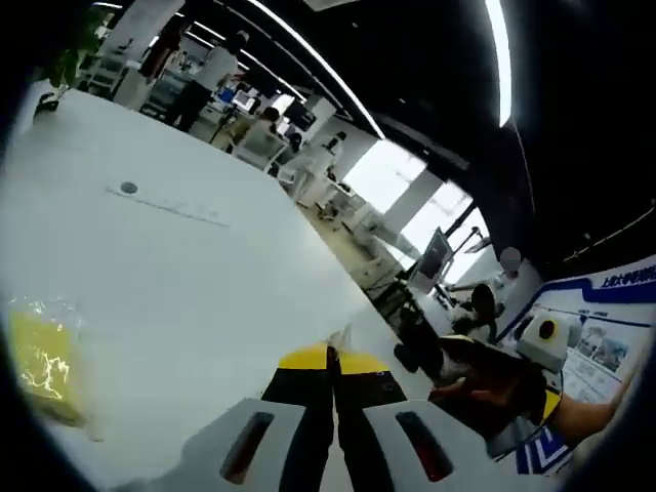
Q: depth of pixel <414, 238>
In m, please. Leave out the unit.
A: 4.680
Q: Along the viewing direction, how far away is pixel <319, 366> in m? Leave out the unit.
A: 0.081
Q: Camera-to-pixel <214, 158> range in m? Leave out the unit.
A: 0.706
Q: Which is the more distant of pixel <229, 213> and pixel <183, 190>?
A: pixel <229, 213>
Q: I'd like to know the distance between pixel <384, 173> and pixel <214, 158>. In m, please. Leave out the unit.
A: 5.157
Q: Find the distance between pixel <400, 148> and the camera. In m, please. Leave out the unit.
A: 5.223
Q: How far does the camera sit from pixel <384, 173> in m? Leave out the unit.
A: 5.286
